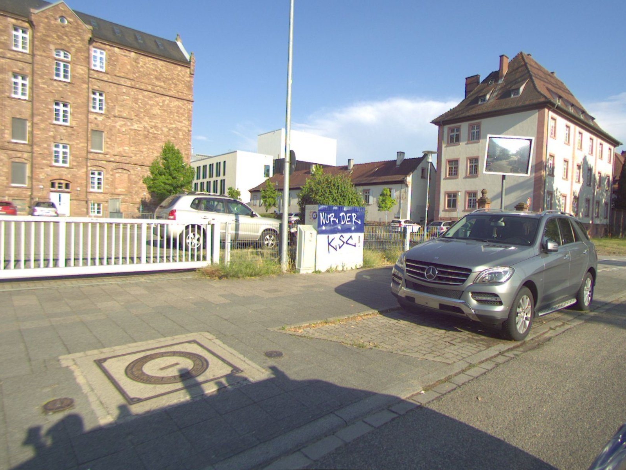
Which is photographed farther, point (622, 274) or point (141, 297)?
point (622, 274)

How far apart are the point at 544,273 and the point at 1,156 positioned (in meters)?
43.0

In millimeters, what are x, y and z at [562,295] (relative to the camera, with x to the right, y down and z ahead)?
(4098, 947, 6265)

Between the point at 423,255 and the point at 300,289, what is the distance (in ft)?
8.80

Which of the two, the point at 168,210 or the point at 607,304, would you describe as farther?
the point at 168,210

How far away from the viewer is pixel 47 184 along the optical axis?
1434 inches

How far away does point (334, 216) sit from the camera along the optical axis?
32.2ft

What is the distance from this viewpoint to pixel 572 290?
6420mm

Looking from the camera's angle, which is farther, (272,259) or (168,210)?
(168,210)

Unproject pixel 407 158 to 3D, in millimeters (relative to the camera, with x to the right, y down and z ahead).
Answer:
(11946, -9281, 48587)

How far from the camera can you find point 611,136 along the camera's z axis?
4415 centimetres

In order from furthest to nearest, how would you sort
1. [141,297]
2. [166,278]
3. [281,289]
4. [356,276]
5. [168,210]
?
[168,210] > [356,276] > [166,278] > [281,289] > [141,297]

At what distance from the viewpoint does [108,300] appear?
19.3 ft

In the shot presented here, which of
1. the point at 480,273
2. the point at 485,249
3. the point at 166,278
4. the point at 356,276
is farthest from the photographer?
the point at 356,276

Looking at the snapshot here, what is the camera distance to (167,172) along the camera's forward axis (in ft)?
118

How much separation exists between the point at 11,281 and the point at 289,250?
20.1 feet

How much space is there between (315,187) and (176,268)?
632 centimetres

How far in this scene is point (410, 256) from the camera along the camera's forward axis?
5765 mm

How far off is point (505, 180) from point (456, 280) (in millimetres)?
35202

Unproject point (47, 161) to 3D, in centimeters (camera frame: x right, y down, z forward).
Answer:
(-2433, -648, 3631)

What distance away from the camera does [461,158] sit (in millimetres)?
39259

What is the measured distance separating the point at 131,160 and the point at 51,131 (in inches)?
282

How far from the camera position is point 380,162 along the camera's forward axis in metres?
51.8
